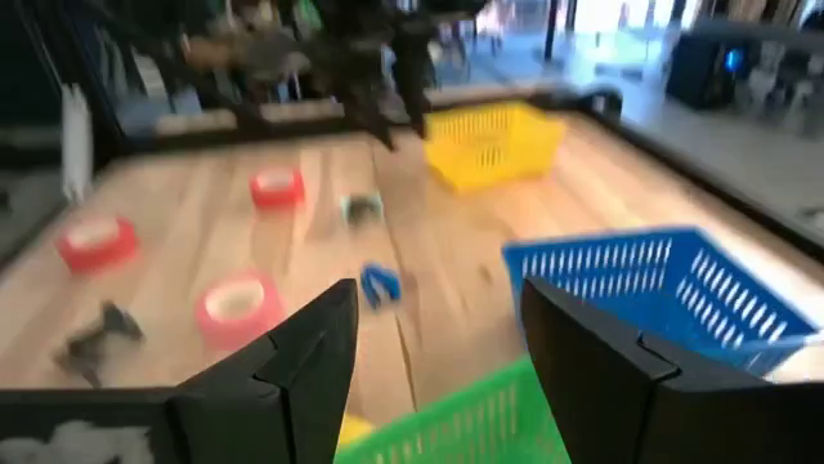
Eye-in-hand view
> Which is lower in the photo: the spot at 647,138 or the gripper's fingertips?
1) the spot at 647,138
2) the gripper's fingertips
2)
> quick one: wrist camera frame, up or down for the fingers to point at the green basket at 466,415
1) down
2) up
1)
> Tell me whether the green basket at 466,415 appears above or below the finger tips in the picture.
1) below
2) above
1)
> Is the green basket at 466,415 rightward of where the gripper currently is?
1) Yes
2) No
1)
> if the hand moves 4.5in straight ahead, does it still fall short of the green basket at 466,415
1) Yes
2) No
2)
